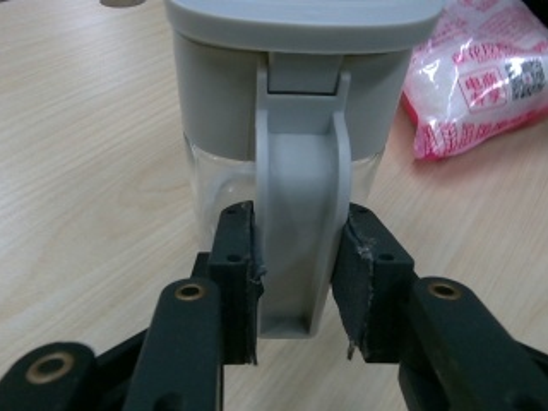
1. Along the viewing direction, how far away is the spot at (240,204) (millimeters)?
102
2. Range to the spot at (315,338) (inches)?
5.8
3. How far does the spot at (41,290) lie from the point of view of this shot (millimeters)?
153
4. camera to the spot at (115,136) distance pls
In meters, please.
0.230
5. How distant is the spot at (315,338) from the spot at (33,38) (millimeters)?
354
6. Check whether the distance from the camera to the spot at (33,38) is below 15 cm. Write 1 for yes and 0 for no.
0
